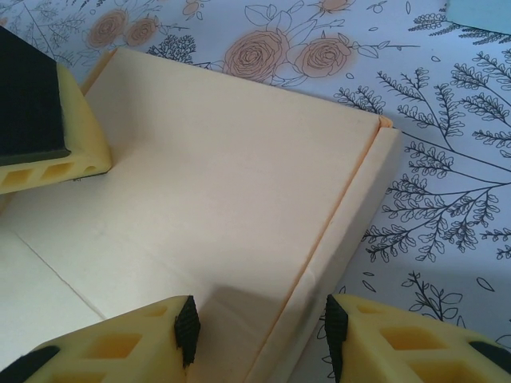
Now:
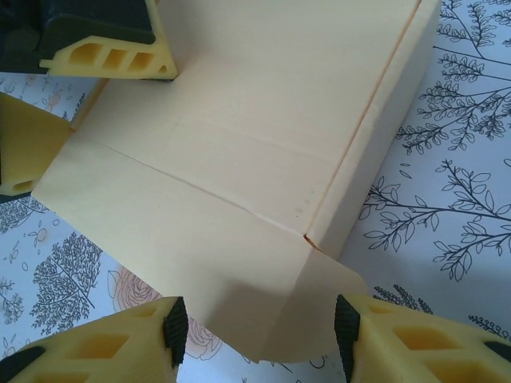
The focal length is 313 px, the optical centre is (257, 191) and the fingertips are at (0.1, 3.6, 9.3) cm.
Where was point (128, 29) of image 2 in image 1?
[27, 155]
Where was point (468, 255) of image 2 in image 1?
out of view
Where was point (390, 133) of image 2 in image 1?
[351, 247]
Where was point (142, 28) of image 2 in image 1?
[48, 149]
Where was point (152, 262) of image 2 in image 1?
out of view
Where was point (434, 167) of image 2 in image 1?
[401, 281]
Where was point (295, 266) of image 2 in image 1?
out of view
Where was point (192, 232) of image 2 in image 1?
out of view
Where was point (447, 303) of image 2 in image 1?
out of view
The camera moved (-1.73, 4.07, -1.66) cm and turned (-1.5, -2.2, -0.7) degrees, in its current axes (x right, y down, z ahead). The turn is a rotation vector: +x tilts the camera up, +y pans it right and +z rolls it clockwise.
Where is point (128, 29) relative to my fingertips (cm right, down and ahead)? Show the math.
Same point in image 1: (27, 155)
Lens distortion: small
With the camera's turn undone = (27, 155) rotated by (1.5, 2.2, 0.7) degrees = (45, 145)
Parallax in y = 145 - 29 = 116 px
Pixels from centre = 145 - 191 = -46 px
Depth = (focal length * move down - pixels from centre * move ahead) / parallax = (313 * 4.07 - (-46) * (-1.66)) / 116 = (1273.91 - 76.36) / 116 = 1197.55 / 116 = 10.3 cm
Right of the camera = (x - centre x) * depth / focal length = (128 - 257) * 10.3 / 313 = -4.2 cm
Down from the camera = (y - centre y) * depth / focal length = (29 - 191) * 10.3 / 313 = -5.3 cm
From the fingertips = (right, down, depth) - fingertips = (-4.2, -5.3, 10.3) - (0.1, 3.6, 9.3) = (-4.3, -8.9, 1.0) cm
Is that point where the fingertips would close? no
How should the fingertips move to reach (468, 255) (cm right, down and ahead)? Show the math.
Same point in image 1: out of view, so can't triangulate
Estimated depth ~ 11.4 cm
Right of the camera = (x - centre x) * depth / focal length = (468 - 257) * 11.4 / 313 = 7.7 cm
Down from the camera = (y - centre y) * depth / focal length = (255 - 191) * 11.4 / 313 = 2.3 cm
From the fingertips = (right, down, depth) - fingertips = (7.7, 2.3, 11.4) - (0.1, 3.6, 9.3) = (7.6, -1.3, 2.1) cm
Is that point where the fingertips would close? no
